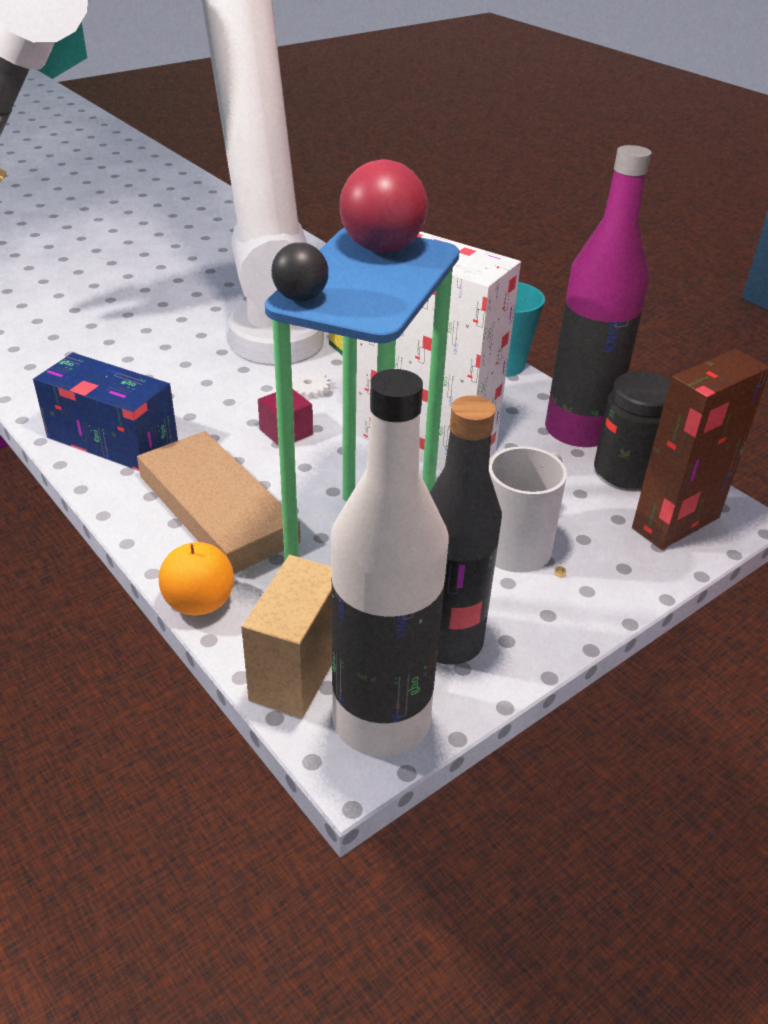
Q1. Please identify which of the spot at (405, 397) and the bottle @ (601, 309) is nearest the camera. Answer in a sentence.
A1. That's the spot at (405, 397).

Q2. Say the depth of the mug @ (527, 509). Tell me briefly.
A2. 804 millimetres, roughly.

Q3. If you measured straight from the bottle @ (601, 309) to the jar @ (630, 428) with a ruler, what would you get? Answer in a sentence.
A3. The distance is about 118 millimetres.

